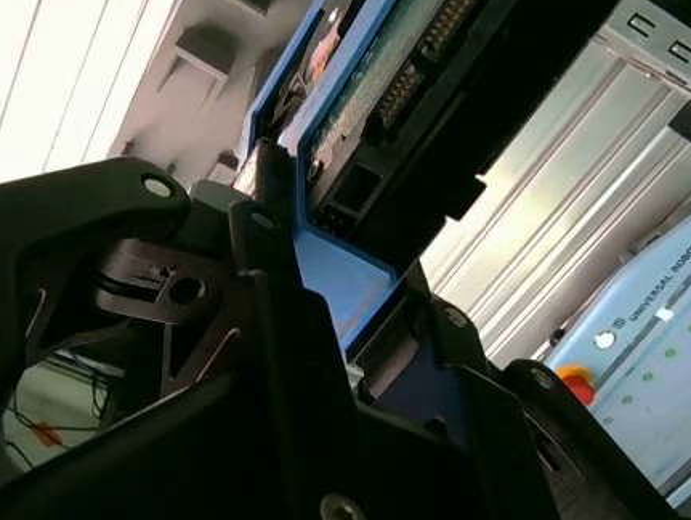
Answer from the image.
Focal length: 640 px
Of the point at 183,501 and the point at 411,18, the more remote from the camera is the point at 411,18.
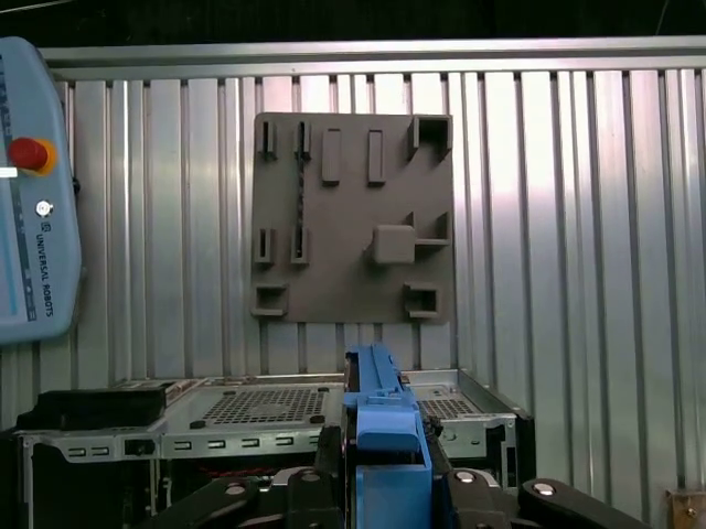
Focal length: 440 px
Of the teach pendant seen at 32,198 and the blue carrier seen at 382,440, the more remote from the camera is the teach pendant.
